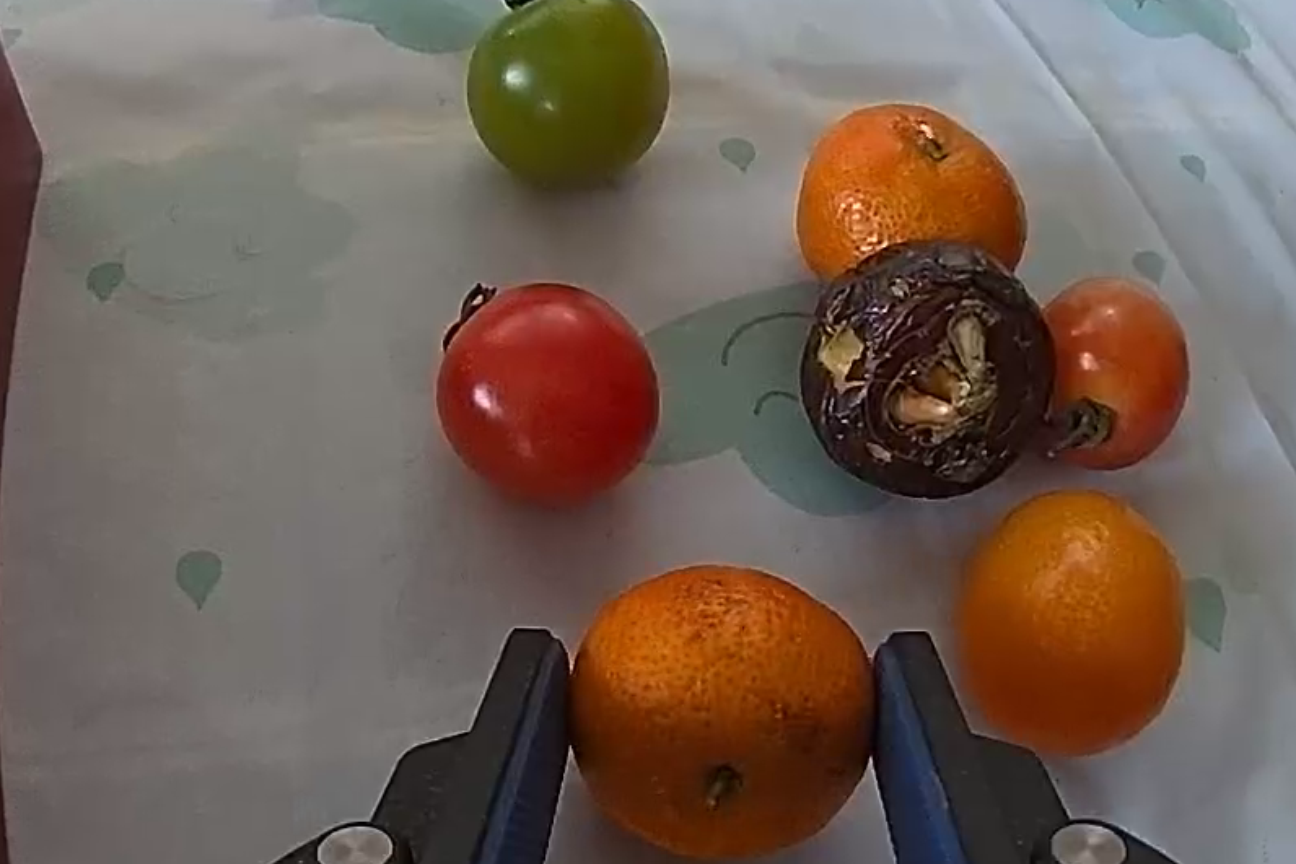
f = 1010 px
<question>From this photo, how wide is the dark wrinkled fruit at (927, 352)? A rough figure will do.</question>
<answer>Around 38 mm, I'd say.</answer>
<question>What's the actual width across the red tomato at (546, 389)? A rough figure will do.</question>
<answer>Roughly 31 mm.</answer>
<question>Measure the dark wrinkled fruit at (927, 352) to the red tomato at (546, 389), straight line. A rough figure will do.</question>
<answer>It comes to 55 mm.</answer>
